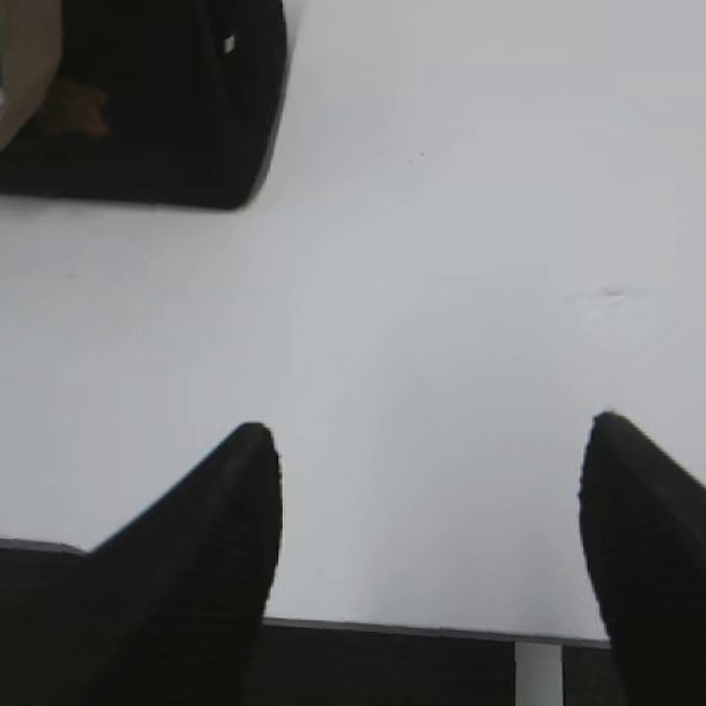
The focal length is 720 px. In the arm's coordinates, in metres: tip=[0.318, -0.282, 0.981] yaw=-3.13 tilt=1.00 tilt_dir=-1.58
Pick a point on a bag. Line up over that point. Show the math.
Bag: at (160, 102)
Where the gripper would land: (408, 676)
Error right in the image ~ -0.138 m
Error up in the image ~ 0.274 m
Image right, in the arm's axes = (cos(yaw), sin(yaw)) = (cos(-3.13), sin(-3.13)) = (-1.000, -0.012)
Image up, in the arm's axes = (-sin(yaw), cos(yaw)) = (0.012, -1.000)
Move = error right * image right + error up * image up = -0.138 * (-1.000, -0.012) + 0.274 * (0.012, -1.000) = (0.141, -0.272) m
Goal = tip + move = (0.318, -0.282) + (0.141, -0.272) = (0.459, -0.554) m
Distance to move = sqrt(0.141**2 + (-0.272)**2) = 0.306 m
Lined up before the move (within 0.02 m)? 0.306 >= 0.02, so no
